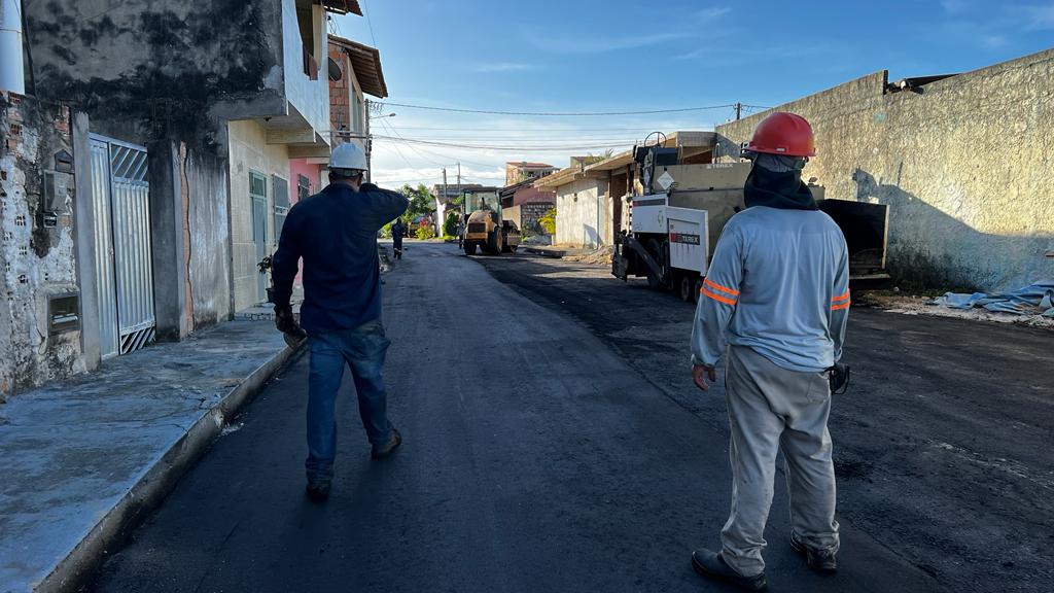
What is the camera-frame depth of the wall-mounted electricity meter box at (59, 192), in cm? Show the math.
Edges: (57, 171), (57, 214)
Physical span parallel to the image plane ≈ 35.3 cm
Apparent span = 214 - 171 = 43 px
Focal length ≈ 730 px
Depth = focal length × physical span / apparent span = 730 × 35.3 / 43 = 599.3 cm
